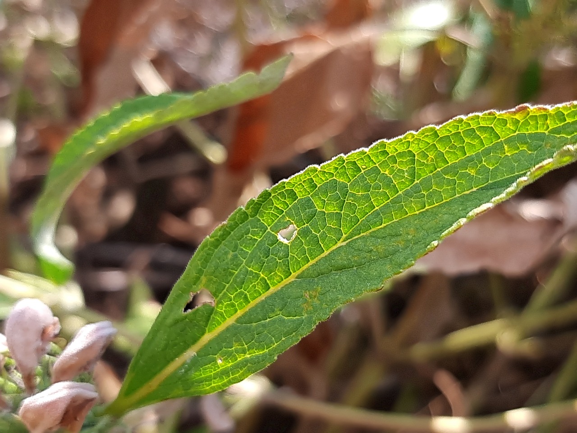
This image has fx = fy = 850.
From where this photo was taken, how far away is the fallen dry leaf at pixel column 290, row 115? The fallen dry leaf at pixel column 290, row 115 sits about 6.2 in away.
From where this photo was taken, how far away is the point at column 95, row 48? The point at column 95, row 48 sits about 6.7 in away.
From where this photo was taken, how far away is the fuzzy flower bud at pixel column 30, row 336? The fuzzy flower bud at pixel column 30, row 336 sits about 3.8 in away.
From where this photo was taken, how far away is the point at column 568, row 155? The point at column 568, row 155 sits about 3.1 in away.
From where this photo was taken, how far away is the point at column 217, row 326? The point at column 217, row 326 sits about 3.6 in away.
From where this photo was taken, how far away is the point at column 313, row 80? The point at column 313, row 80 sits about 6.2 in away.
